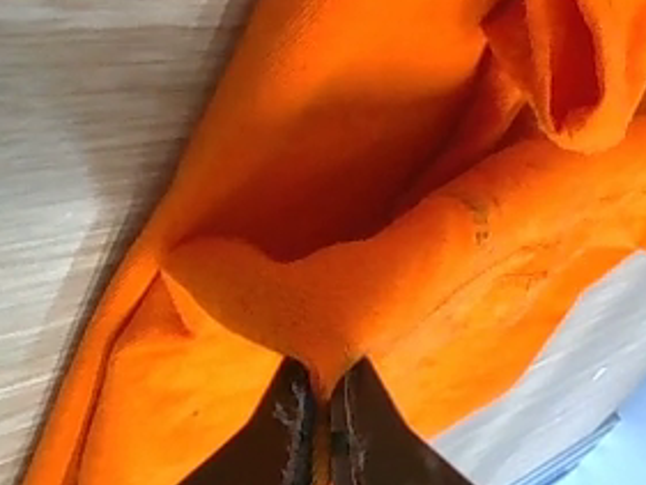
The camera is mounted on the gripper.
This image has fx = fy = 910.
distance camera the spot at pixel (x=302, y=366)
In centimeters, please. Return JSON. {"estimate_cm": 13.1}
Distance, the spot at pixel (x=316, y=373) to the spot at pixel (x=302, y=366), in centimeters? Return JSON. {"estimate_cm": 0.3}
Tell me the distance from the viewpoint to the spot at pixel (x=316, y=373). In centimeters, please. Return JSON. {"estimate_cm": 12.8}
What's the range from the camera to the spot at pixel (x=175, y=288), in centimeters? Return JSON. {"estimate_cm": 16.6}
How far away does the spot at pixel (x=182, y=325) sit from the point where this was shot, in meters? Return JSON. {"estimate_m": 0.174}
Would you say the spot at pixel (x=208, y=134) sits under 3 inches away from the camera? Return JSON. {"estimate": false}
